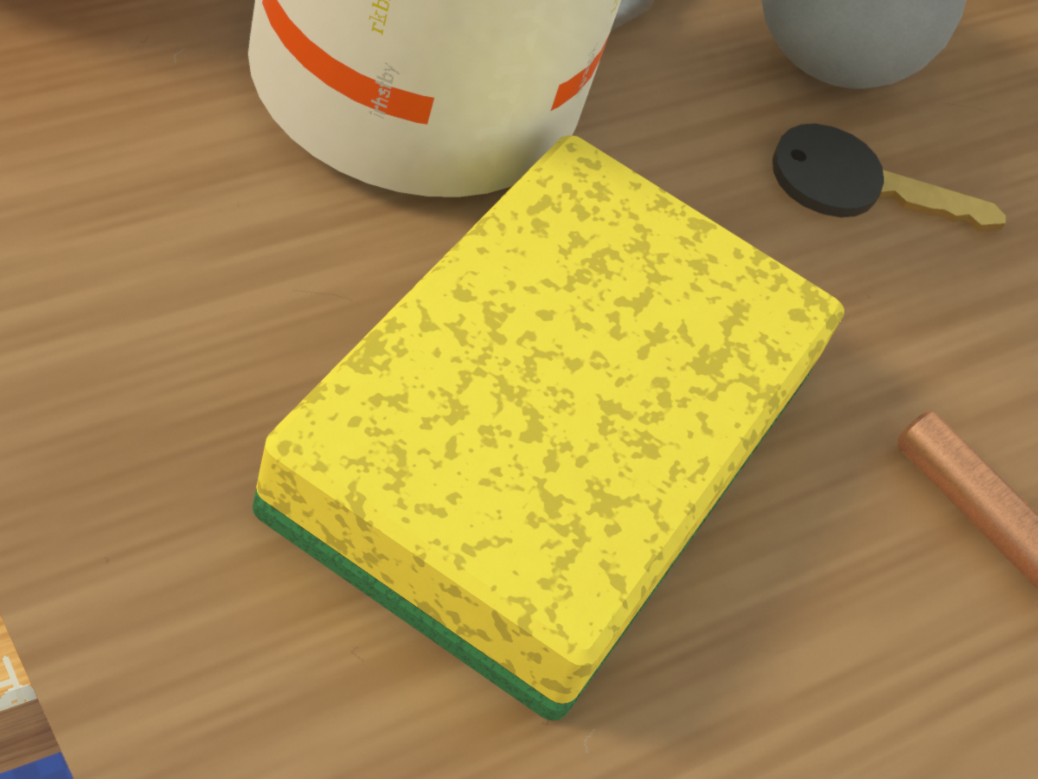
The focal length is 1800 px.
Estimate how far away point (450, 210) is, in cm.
39.8
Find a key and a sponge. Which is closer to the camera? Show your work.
Key: at (861, 179), depth ≈ 42.9 cm
Sponge: at (546, 421), depth ≈ 33.8 cm
Compare the depths: 33.8 < 42.9
Answer: sponge
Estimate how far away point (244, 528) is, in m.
0.34
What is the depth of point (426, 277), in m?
0.35
